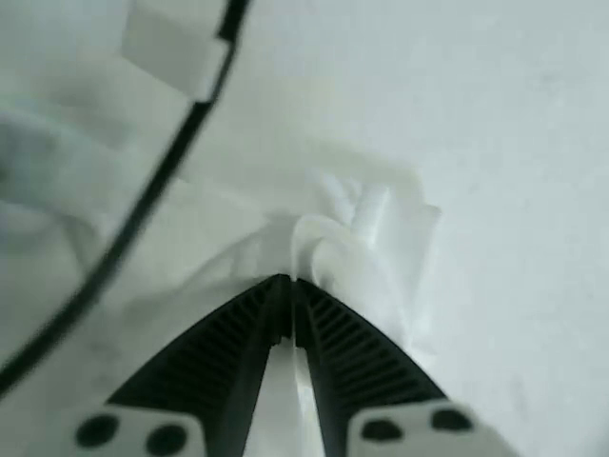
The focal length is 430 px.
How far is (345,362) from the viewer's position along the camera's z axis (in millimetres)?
95

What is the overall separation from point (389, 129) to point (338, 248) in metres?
0.044

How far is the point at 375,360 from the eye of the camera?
0.095m

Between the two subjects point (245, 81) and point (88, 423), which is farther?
point (245, 81)

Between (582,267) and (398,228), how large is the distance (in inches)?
2.60

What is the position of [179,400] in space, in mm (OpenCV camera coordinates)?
(-26, 33, 84)

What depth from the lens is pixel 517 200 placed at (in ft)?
0.483

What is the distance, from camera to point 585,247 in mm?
149

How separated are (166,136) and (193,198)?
0.022m

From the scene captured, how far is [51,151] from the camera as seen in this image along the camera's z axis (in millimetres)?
142

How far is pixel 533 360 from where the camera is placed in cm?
15.2

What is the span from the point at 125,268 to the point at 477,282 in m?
0.120

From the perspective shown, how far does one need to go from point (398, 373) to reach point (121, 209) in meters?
0.105

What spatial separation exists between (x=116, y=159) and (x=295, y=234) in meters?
0.064

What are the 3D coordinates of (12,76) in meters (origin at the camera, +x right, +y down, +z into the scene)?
(-0.099, -0.050, 0.140)

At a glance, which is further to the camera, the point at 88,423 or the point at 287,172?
the point at 287,172

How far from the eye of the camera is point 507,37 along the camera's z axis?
0.142m

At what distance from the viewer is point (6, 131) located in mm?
141

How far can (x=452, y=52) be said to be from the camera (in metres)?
0.142

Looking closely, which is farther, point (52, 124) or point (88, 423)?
point (52, 124)

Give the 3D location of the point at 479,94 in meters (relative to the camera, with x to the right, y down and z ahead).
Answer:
(0.055, -0.045, 0.144)
